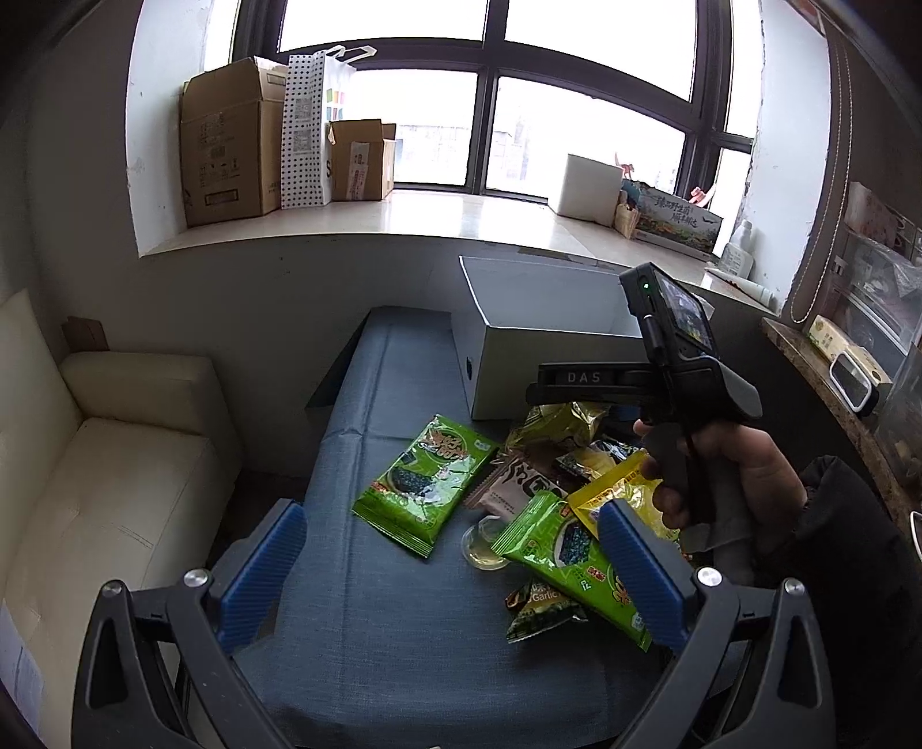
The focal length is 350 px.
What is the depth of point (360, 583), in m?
0.247
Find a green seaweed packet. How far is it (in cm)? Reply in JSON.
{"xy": [424, 481], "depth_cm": 31.6}
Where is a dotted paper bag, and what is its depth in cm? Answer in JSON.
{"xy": [306, 133], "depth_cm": 57.1}
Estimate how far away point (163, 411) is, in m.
0.617
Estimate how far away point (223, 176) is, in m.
0.547
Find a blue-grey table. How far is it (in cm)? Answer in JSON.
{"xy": [369, 623], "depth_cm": 22.3}
